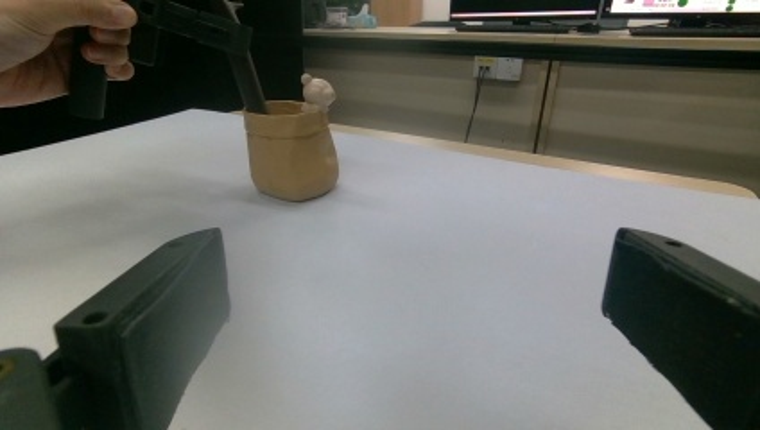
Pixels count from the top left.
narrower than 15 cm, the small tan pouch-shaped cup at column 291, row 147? Yes.
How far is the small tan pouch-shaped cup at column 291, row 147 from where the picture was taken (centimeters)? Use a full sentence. Seen from the camera, the small tan pouch-shaped cup at column 291, row 147 lies at a depth of 33.2 cm.
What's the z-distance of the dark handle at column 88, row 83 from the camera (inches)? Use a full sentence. From the viewpoint of this photo, the dark handle at column 88, row 83 is 12.0 in away.
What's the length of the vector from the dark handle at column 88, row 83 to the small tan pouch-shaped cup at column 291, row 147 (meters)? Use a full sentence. Measured in 3D, the distance from the dark handle at column 88, row 83 to the small tan pouch-shaped cup at column 291, row 147 is 0.164 m.
